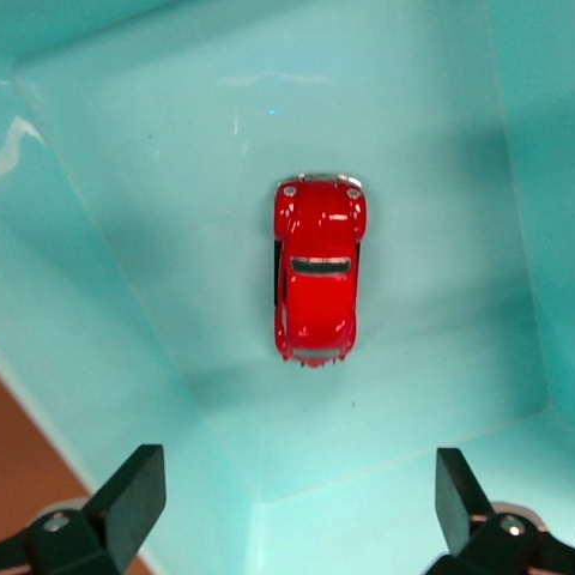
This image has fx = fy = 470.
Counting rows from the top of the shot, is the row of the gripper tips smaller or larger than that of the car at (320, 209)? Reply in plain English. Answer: The row number is larger for the gripper tips.
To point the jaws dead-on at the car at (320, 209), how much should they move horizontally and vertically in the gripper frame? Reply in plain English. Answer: The in-plane displacement from the gripper axis to the car at (320, 209) amounts to 0.5 cm to the right and 9.0 cm up.
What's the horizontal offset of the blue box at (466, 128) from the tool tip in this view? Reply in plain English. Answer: Lining my fingers up with the blue box at (466, 128) takes a sideways move of 7.6 cm to the right.
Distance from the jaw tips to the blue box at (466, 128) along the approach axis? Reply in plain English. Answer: The approach depth from the fingertips to the blue box at (466, 128) is about 7.7 cm.
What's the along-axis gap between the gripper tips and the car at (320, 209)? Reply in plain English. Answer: The car at (320, 209) lies ahead of the gripper tips, along the gripper axis, by 5.6 cm.
